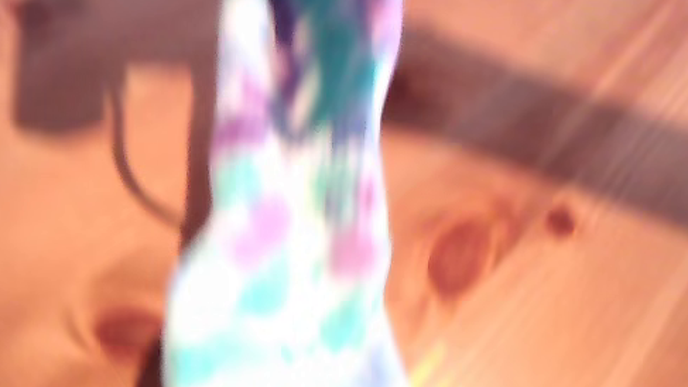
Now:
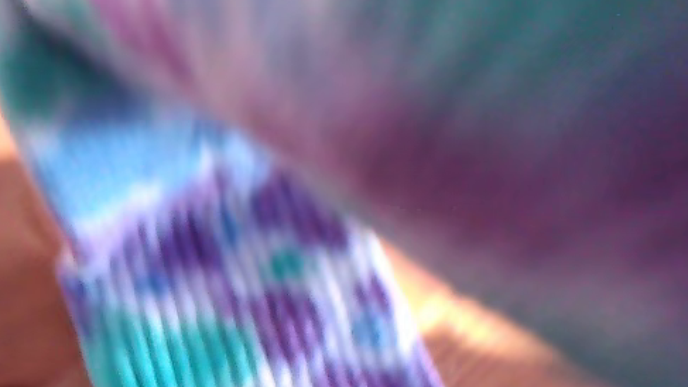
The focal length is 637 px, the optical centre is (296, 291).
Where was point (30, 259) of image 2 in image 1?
[72, 362]
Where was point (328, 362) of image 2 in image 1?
out of view
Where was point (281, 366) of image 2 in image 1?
out of view
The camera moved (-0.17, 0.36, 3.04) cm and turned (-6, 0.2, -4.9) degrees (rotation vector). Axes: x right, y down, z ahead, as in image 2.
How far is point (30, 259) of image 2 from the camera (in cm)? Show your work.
Match in image 1: (72, 362)
Lens distortion: small
Corrected for the turn = (72, 362) rotated by (6, -0.2, 4.9) degrees = (68, 276)
Disparity in x = 68 − 30 = 38 px
Pixels from centre = 68 − 296 = -228 px
Depth = (focal length × move right − pixels from centre × move ahead) / disparity = (637 × (-0.17) − (-228) × 3.04) / 38 = (-108.29 − (-693.12)) / 38 = 584.83 / 38 = 15.4 cm
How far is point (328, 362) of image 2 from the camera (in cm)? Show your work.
Match in image 1: out of view, so can't triangulate
Estimated depth ≈ 14.2 cm
